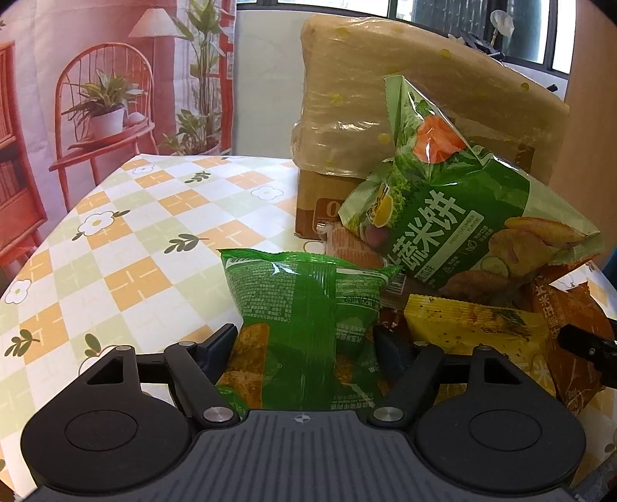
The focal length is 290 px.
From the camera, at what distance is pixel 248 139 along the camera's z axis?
1.600 metres

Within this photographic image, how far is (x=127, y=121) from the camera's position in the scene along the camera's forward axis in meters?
0.792

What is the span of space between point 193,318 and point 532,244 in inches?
10.41

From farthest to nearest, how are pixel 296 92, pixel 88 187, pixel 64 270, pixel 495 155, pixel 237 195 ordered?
pixel 296 92, pixel 88 187, pixel 237 195, pixel 64 270, pixel 495 155

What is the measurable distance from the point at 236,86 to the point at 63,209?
3.772 feet

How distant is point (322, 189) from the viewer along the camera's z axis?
0.293m

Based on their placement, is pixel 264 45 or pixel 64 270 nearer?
pixel 64 270

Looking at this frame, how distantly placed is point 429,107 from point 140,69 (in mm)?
1056

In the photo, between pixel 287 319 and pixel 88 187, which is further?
pixel 88 187

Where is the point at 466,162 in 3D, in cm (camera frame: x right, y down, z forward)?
(10.2, -6.1, 15.4)

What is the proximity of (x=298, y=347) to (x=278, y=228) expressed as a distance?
220mm

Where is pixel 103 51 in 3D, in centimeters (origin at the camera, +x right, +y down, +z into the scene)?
(-63.5, -66.3, 55.9)

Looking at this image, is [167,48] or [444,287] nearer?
[444,287]

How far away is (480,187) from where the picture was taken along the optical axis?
152mm

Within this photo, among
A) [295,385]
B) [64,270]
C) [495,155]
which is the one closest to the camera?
[295,385]

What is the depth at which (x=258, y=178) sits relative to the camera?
433 mm

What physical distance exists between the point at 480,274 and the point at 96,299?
330 millimetres

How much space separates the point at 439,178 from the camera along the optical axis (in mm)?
161

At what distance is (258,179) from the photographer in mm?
430

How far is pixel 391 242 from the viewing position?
0.216 meters

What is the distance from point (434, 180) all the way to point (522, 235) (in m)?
0.075

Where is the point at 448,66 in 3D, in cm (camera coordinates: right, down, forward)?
(13.2, -17.8, 19.6)

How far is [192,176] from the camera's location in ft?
1.396
